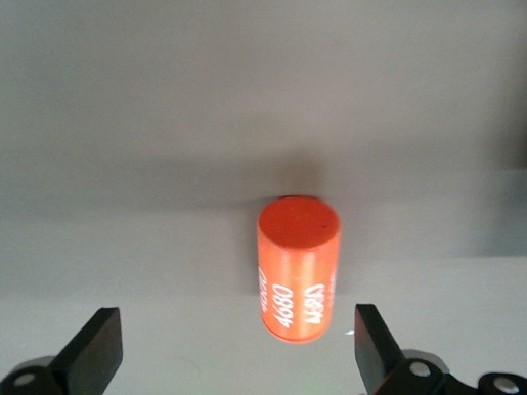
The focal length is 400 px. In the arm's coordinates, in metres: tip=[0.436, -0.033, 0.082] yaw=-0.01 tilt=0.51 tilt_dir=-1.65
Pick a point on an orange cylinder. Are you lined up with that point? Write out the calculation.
Orange cylinder: pixel (299, 227)
Spot straight below the gripper: (252, 187)
Gap right in the image ≈ 0.027 m
Gap up in the image ≈ -0.008 m
Image right, in the arm's axes = (cos(yaw), sin(yaw)) = (cos(-0.01), sin(-0.01)) = (1.000, -0.010)
Image up, in the arm's axes = (-sin(yaw), cos(yaw)) = (0.010, 1.000)
Move = gap right · image right + gap up · image up = 0.027 · (1.000, -0.010) + (-0.008) · (0.010, 1.000) = (0.027, -0.008) m
New position = tip + move = (0.436, -0.033) + (0.027, -0.008) = (0.463, -0.041) m
Distance to move = √(0.027² + (-0.008)²) = 0.028 m
Lined up (within 0.02 m)? 0.028 ≥ 0.02, so no
